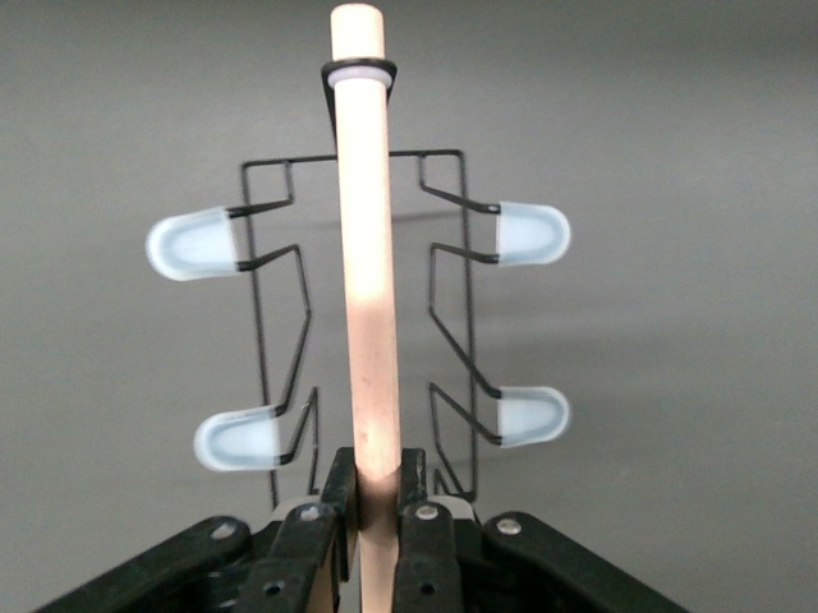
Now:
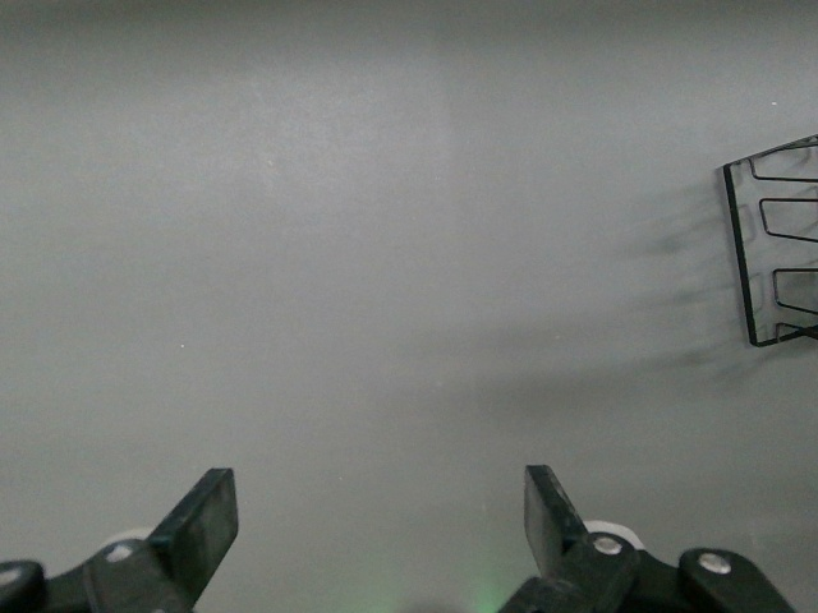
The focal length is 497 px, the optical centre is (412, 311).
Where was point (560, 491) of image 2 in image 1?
on the gripper
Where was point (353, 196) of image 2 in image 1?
hidden
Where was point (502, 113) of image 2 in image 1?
[747, 144]
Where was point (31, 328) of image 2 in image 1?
[112, 369]
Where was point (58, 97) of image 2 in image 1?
[190, 80]
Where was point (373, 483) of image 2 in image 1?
hidden
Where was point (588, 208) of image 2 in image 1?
out of view
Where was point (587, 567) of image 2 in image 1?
on the gripper
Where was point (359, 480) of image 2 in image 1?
hidden
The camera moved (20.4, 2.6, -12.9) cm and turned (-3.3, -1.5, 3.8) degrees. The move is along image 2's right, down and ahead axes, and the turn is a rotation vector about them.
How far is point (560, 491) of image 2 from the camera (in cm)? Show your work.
Match in image 1: it moves with the camera, so can't triangulate
Estimated depth ~ 13.1 cm
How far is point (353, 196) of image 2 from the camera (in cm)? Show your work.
Match in image 1: hidden, so can't triangulate
Estimated depth ~ 57.9 cm
